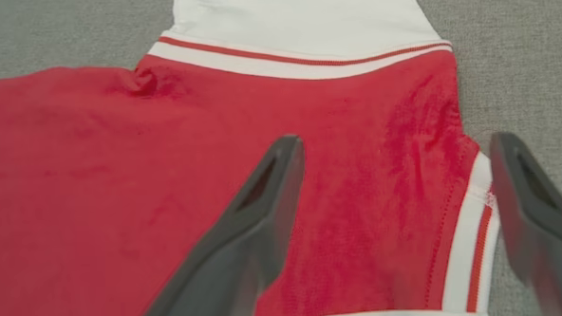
For this image, determine the depth of point (x=140, y=235).
1: 539 mm
2: 233 mm
3: 354 mm
2
For this image, determine the depth of the garment at (x=56, y=196).
1: 266 mm
2: 489 mm
3: 898 mm
1
For this image, determine the depth of point (x=85, y=17).
1: 244 mm
2: 348 mm
3: 170 mm
2
For this image, determine the depth of point (x=242, y=208).
1: 188 mm
2: 90 mm
2
For this image, determine the depth of point (x=230, y=54).
1: 91 mm
2: 262 mm
3: 446 mm
4: 154 mm
2
